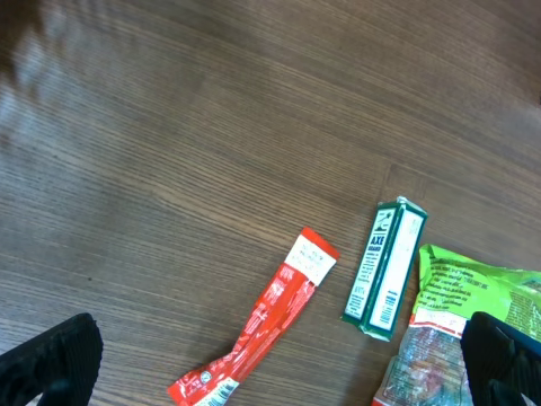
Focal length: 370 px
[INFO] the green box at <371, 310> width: 0.035 metres
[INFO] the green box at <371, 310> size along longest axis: 0.097 metres
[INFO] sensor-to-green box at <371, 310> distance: 0.248 metres
